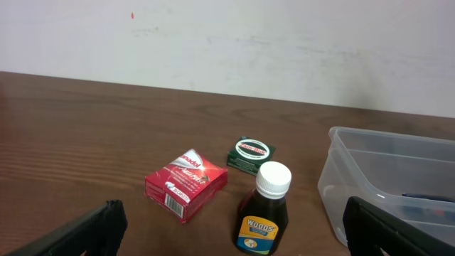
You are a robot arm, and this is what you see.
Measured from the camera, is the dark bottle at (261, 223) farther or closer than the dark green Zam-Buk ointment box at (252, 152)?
closer
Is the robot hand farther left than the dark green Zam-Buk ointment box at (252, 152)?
yes
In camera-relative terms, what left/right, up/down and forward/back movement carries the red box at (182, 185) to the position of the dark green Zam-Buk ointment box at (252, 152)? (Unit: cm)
right 9.3, up 3.1, forward 9.1
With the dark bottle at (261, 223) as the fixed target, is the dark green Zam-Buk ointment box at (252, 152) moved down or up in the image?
down
